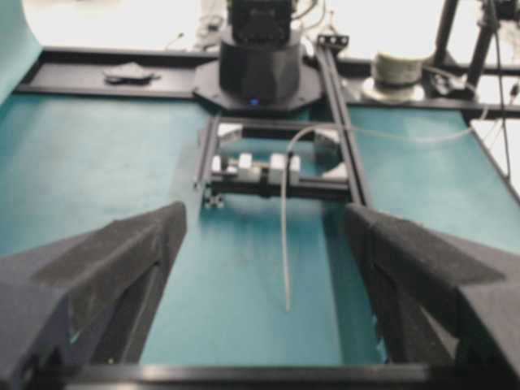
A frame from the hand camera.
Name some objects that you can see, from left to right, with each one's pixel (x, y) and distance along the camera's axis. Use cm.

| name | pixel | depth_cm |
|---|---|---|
| white clamp block | [216, 167] | 57.6 |
| white clamp block | [227, 132] | 66.2 |
| white clamp block | [247, 171] | 56.0 |
| white clamp block | [277, 165] | 55.7 |
| white cable | [305, 132] | 67.8 |
| black aluminum frame | [308, 187] | 56.2 |
| white clamp block | [323, 136] | 66.9 |
| white clamp block | [339, 174] | 58.5 |
| beige tape roll | [389, 69] | 81.6 |
| white cable | [436, 140] | 72.0 |

